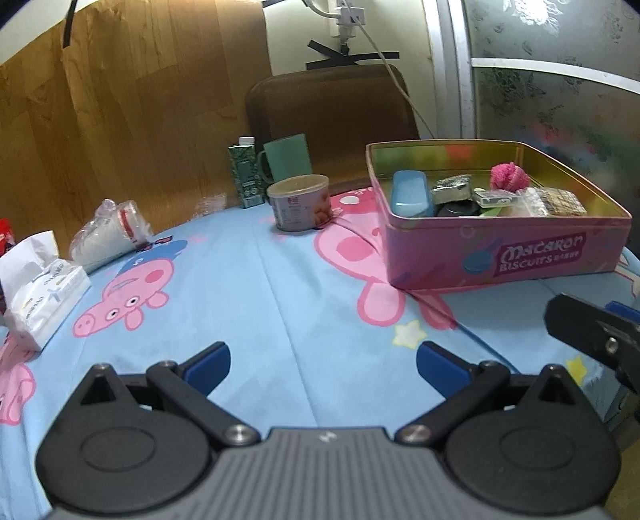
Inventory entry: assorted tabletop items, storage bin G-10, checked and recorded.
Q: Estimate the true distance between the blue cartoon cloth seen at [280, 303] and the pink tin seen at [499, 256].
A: approx. 20.4 centimetres
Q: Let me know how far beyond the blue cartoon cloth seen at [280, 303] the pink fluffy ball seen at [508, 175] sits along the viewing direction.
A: approx. 7.5 centimetres
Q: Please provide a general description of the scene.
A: A table covered with a light blue cloth printed with pink cartoon pigs holds several household items, including a tissue pack, a green mug and a large pink tin. Behind it are a brown wooden panel, a brown chair back and a frosted glass panel with a pale frame. Black gripper parts with blue accents appear in the foreground.
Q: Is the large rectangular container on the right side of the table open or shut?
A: It is open, with no lid on top.
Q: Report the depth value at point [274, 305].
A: approx. 27.0 centimetres
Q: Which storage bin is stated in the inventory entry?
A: Storage bin G-10.
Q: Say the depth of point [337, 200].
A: approx. 45.4 centimetres
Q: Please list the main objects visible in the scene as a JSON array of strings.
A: ["pink rectangular tin", "pink fluffy ball", "blue rounded object", "green mug", "green patterned carton", "round can", "tissue pack", "clear plastic-wrapped roll", "blue cartoon tablecloth", "brown chair back", "black gripper"]
